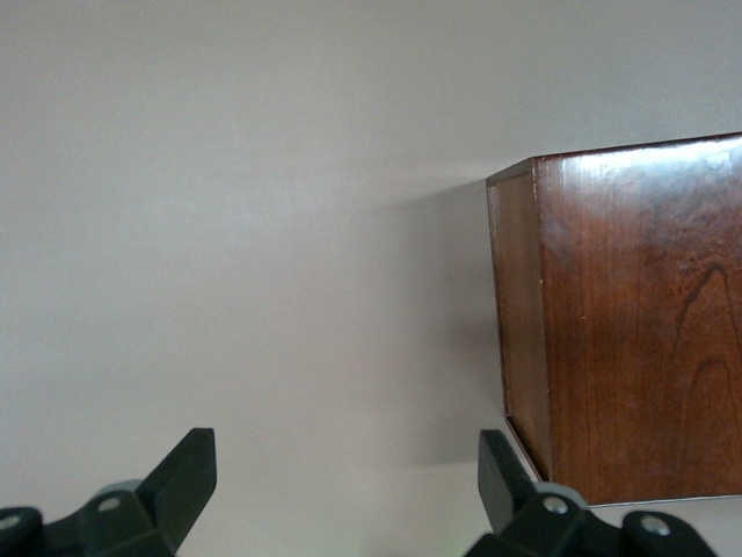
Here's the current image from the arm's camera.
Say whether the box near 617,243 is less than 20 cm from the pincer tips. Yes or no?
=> no
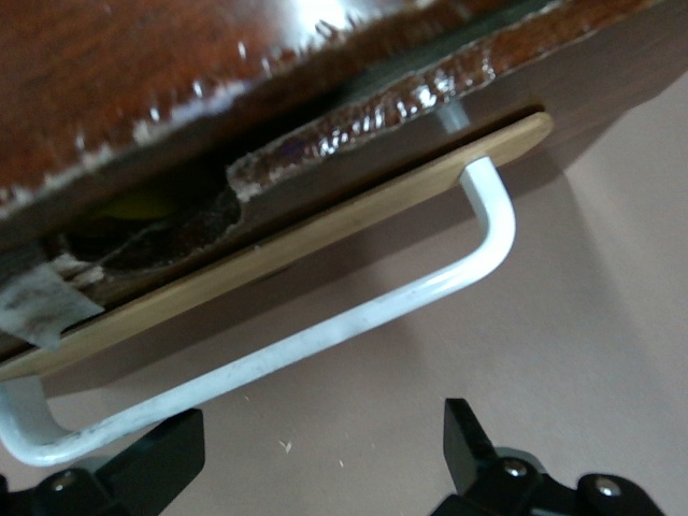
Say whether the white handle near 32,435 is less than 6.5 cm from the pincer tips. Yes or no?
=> no
